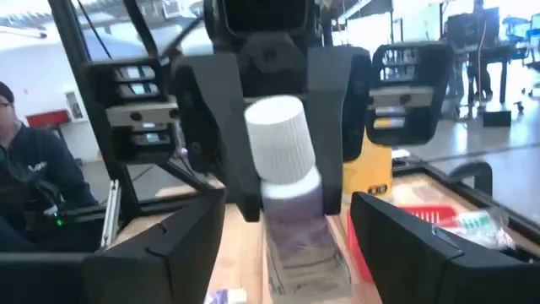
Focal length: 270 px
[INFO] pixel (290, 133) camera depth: 71 mm
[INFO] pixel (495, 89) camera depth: 3764 mm
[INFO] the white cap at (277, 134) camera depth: 72 mm
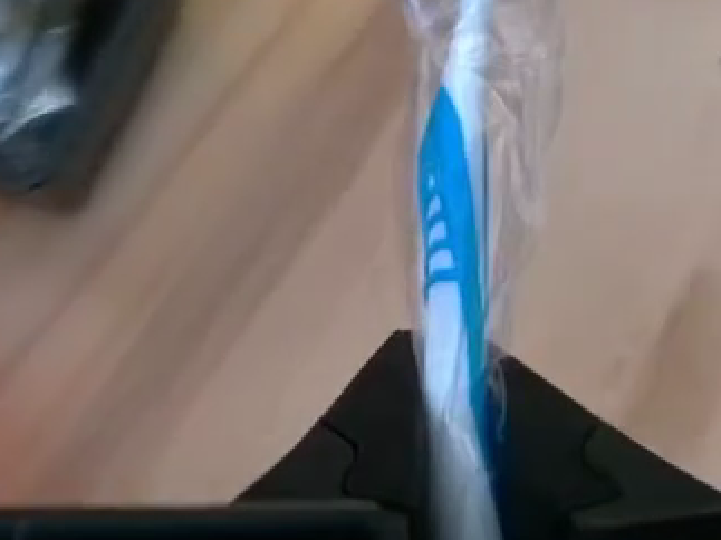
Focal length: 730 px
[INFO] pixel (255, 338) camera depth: 214 mm
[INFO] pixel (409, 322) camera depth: 217 mm
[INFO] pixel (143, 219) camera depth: 225 mm
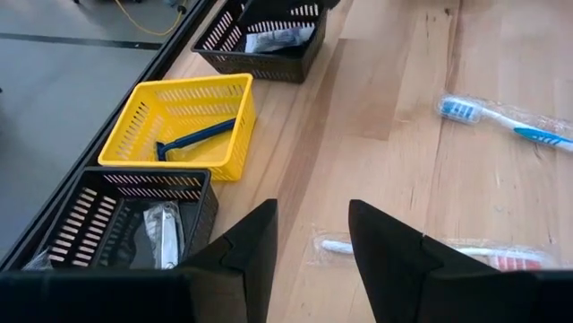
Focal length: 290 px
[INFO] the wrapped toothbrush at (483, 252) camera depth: 220 mm
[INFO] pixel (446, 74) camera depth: 317 mm
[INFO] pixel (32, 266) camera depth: 227 mm
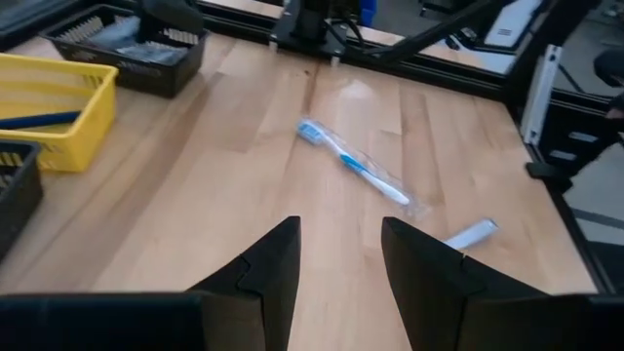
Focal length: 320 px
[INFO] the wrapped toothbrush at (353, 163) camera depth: 361 mm
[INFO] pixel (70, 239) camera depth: 253 mm
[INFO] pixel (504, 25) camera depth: 2385 mm
